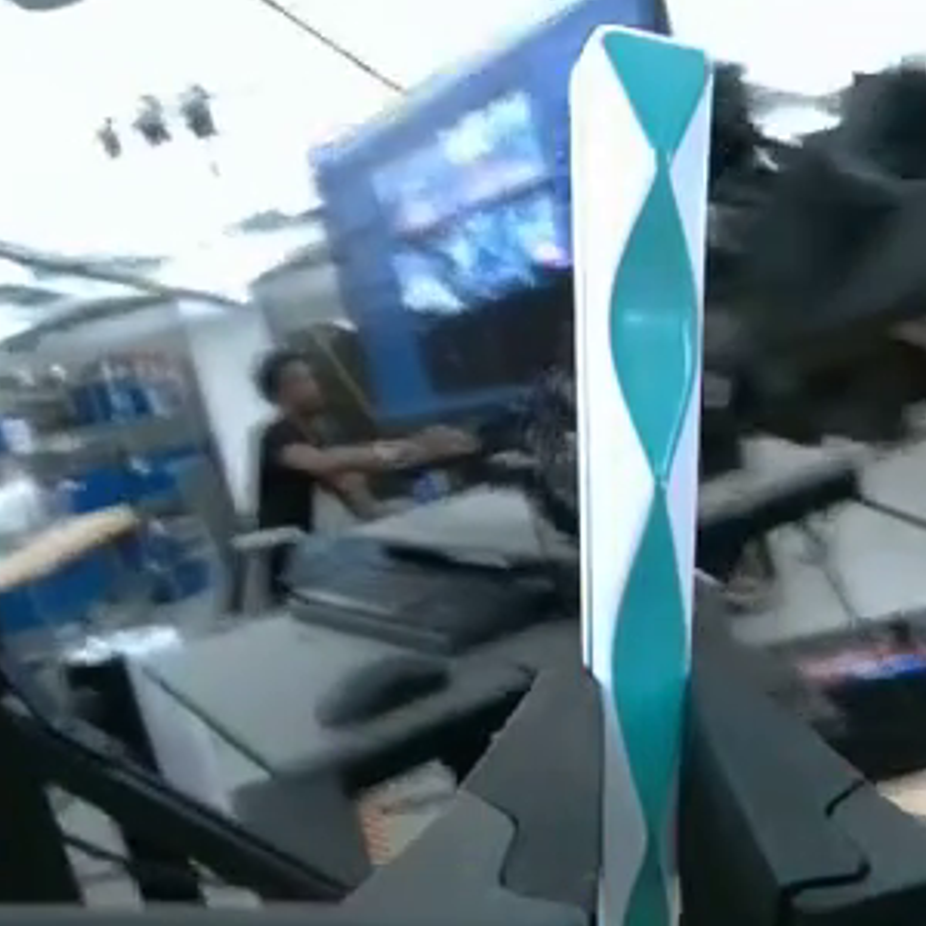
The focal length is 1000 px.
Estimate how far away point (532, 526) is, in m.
1.153
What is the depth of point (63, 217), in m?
3.931
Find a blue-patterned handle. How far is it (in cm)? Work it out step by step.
Location: (640, 87)
Edge pixels: (584, 557), (692, 557)
Apparent span = 692 - 584 = 108 px
True span ~ 1.0 cm
Distance from the camera = focal length * true span / apparent span = 1000 * 1.0 / 108 = 9.3 cm
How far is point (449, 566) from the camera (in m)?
1.202
